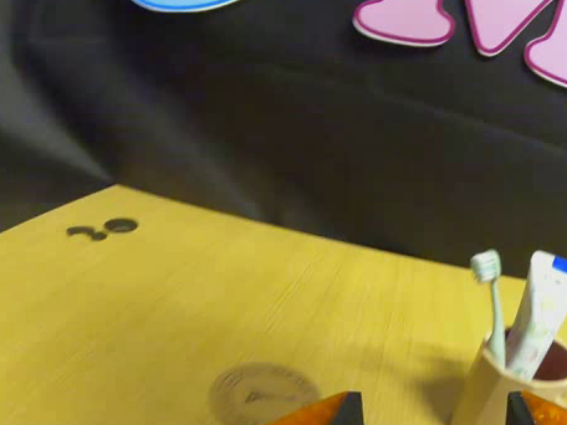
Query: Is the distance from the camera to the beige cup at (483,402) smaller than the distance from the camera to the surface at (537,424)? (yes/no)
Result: no
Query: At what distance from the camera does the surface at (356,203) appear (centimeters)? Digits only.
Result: 57.1
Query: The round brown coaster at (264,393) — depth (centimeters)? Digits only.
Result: 30.4
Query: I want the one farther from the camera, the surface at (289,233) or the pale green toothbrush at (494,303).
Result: surface at (289,233)
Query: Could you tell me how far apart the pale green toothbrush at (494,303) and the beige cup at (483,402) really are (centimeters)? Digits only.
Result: 8.3
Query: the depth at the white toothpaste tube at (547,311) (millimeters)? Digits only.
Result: 217
